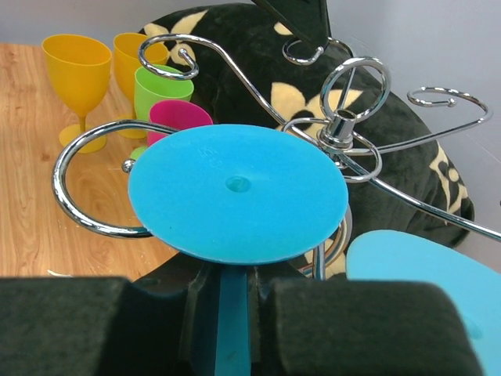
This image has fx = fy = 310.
**What is the distance that the fingertips are from the disc seen at column 230, row 193? (in inches)**
1.9 inches

